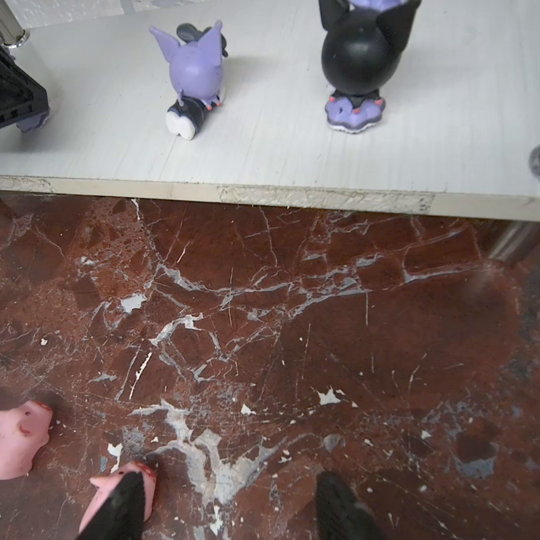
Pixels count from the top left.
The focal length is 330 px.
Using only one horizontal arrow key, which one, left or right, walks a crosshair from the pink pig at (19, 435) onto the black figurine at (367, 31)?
right
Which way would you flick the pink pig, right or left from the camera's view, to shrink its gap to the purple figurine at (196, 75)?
right
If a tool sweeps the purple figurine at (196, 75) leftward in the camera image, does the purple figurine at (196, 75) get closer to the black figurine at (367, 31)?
no
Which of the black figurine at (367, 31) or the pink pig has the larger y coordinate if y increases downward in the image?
the pink pig
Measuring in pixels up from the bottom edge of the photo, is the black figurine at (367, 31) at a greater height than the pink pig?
yes
